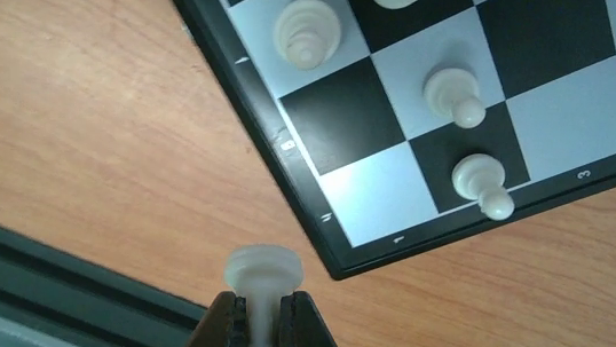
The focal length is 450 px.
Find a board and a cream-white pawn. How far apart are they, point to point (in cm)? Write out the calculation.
Board: at (523, 6), depth ≈ 12.5 cm
Cream-white pawn: at (478, 178), depth ≈ 14.1 cm
Gap in the image plane ≈ 4.9 cm
Depth gap = 14.1 − 12.5 = 1.6 cm
Total distance = √(gap in the image plane² + depth gap²) = √(4.9² + 1.6²) = 5.2 cm
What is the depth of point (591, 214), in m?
0.169
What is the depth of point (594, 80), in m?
0.132
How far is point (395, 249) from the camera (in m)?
0.166
